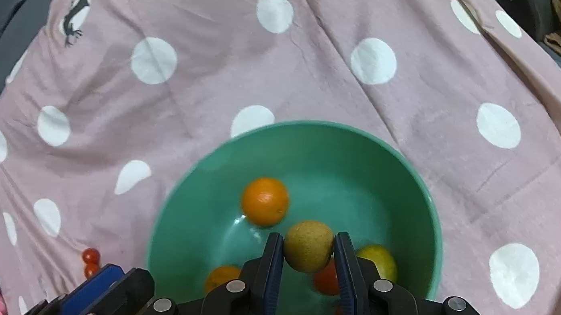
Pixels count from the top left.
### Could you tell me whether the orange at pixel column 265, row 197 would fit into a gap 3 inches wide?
yep

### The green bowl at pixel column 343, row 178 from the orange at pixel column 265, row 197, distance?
2.9 inches

